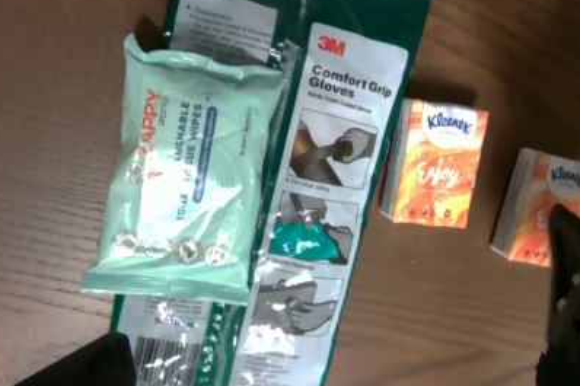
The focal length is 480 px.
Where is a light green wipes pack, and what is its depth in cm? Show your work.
Pixel: (198, 105)
Edges: (164, 295), (206, 56)
Size in pixels = sqrt((206 - 164)**2 + (295 - 56)**2) = 243 px
Actual size ~ 12.5 cm
Distance from the camera = focal length * actual size / size in pixels = 480 * 12.5 / 243 = 24.7 cm
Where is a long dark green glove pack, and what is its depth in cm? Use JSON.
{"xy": [289, 3], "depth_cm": 24.9}
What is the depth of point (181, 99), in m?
0.223
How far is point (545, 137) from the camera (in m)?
0.329
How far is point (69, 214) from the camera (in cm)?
25.3
